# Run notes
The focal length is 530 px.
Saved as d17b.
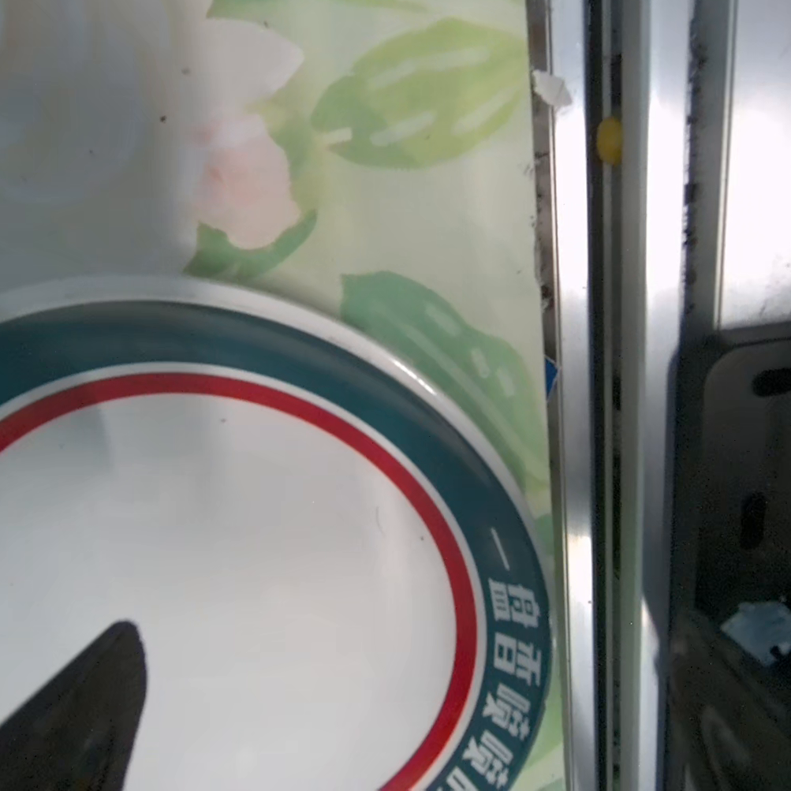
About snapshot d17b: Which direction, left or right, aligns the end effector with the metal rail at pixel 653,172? Right.
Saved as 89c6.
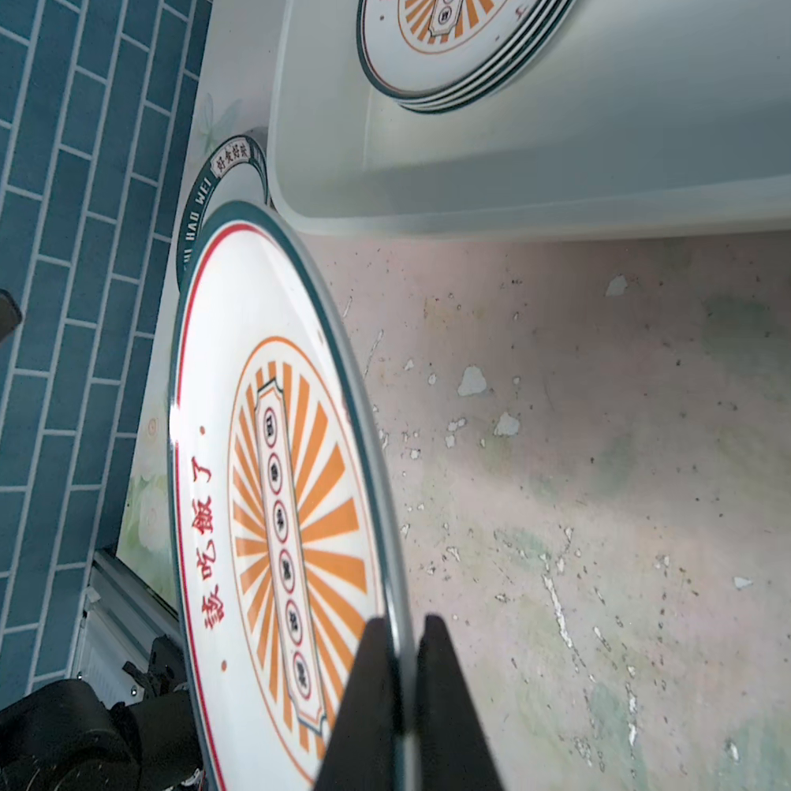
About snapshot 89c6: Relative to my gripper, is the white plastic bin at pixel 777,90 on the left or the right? Right.
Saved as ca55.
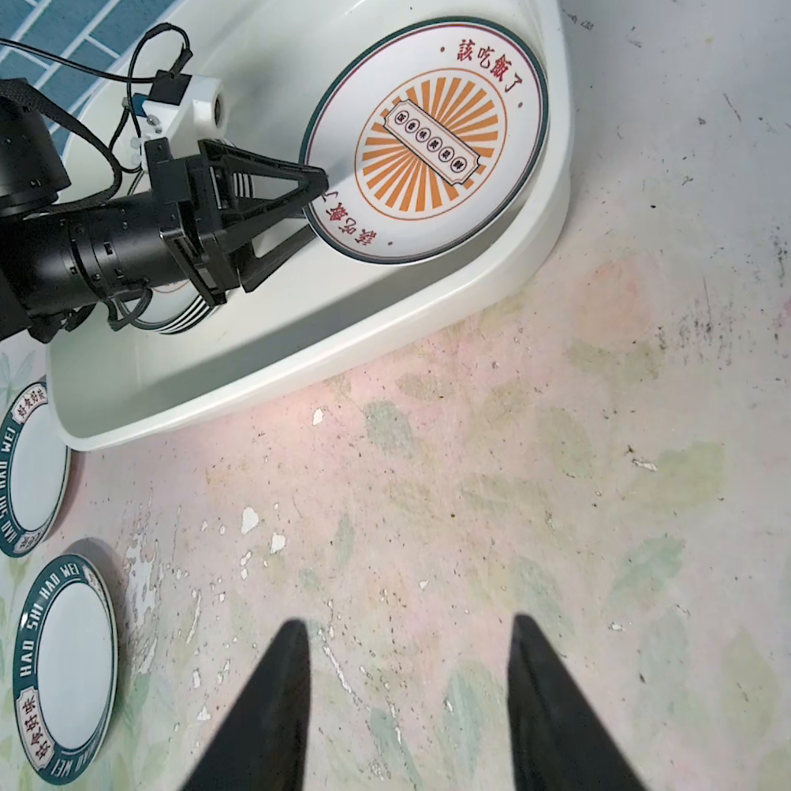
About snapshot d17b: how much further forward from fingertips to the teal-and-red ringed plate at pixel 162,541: 4 centimetres.
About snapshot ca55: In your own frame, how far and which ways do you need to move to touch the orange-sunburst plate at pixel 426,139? 3 centimetres right, then 4 centimetres up, then 33 centimetres forward.
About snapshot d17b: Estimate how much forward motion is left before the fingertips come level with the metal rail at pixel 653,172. 6 centimetres.
